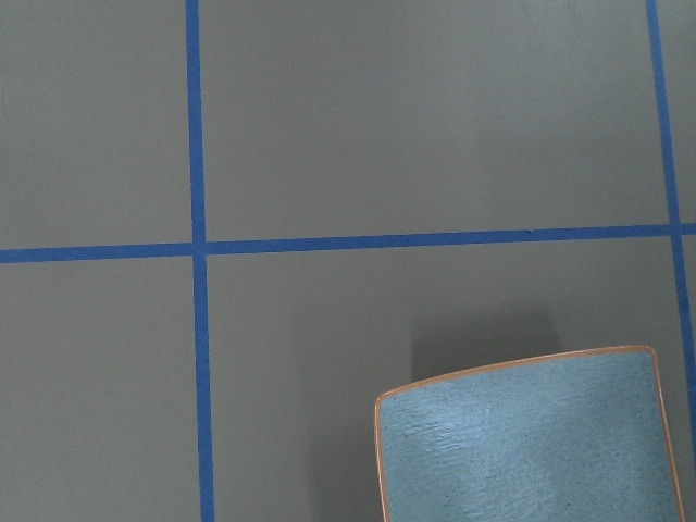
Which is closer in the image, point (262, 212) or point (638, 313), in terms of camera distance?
point (262, 212)

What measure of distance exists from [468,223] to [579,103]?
14.8 centimetres

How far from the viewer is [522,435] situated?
0.364m

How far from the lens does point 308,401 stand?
0.394m

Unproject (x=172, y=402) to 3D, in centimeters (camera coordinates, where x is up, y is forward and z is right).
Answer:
(-10.6, 38.3, -13.3)

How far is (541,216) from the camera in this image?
42.7 cm

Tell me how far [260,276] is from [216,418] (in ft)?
0.370

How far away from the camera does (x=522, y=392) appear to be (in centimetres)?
35.9

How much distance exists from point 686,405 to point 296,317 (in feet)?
1.115

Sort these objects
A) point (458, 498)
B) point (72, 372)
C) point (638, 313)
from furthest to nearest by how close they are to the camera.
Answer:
point (638, 313)
point (72, 372)
point (458, 498)

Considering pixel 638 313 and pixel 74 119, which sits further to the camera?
pixel 638 313

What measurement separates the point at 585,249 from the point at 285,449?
297 millimetres

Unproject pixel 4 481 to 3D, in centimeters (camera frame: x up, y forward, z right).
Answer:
(-16.0, 36.6, -25.1)

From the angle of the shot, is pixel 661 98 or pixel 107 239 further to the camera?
pixel 661 98

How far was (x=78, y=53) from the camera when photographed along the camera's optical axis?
1.302ft

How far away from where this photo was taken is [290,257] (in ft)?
1.319

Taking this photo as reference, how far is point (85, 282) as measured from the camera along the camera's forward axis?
384 millimetres

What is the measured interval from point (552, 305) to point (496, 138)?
14.8cm

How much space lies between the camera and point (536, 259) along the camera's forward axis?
424mm

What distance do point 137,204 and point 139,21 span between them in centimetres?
15.0

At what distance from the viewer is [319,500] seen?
38.9cm

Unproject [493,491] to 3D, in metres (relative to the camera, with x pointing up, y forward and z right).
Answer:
(-0.163, 0.360, 0.104)

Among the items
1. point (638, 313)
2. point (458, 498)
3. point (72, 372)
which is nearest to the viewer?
point (458, 498)
